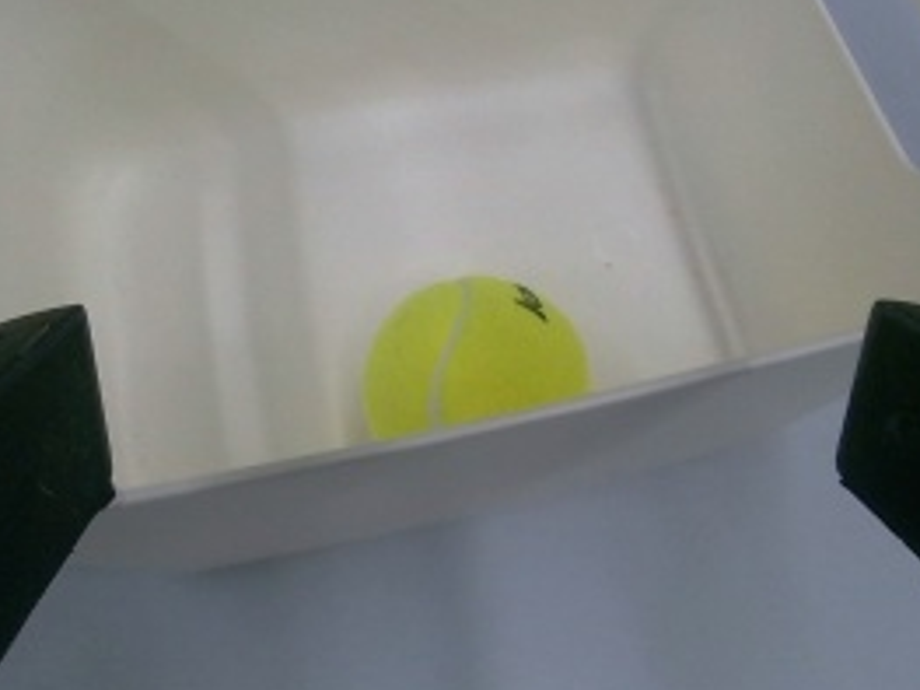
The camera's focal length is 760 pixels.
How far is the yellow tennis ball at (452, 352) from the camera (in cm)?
26.3
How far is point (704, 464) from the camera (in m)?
0.261
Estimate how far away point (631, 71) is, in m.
0.301
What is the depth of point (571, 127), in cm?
30.4
